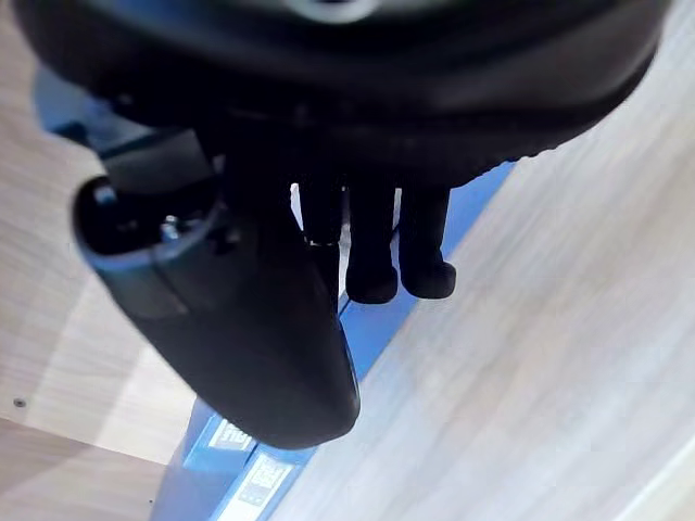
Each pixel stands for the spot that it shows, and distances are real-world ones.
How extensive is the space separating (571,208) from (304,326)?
0.126 metres

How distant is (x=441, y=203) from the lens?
11.9 cm

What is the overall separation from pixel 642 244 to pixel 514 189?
2.92 inches

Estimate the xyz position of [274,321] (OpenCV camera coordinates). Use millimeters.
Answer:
(-14, 11, 59)

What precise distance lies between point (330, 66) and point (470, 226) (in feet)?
0.516

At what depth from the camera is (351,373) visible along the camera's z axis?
8.9 cm

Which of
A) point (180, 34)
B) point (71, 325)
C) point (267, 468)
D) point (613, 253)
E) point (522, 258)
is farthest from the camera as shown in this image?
point (71, 325)

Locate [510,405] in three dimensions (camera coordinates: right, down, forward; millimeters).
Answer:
(56, 51, 118)

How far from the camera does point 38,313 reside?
0.385 metres

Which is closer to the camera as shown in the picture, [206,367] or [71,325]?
[206,367]

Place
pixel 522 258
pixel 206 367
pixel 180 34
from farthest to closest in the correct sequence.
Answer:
pixel 522 258 > pixel 206 367 > pixel 180 34

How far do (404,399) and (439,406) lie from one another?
0.026 metres

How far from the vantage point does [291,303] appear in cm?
6.0

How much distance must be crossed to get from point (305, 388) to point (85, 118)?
0.197 feet

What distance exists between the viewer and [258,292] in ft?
0.178

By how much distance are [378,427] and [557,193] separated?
0.144 meters

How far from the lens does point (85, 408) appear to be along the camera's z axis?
43.6 cm

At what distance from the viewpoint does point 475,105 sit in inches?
1.98

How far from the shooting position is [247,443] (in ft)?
0.714

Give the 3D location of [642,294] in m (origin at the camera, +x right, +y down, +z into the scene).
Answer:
(0.087, 0.010, 0.099)

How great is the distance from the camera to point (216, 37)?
0.038m

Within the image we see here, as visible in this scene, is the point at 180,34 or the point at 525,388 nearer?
the point at 180,34

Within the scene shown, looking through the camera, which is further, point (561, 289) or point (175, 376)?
point (175, 376)
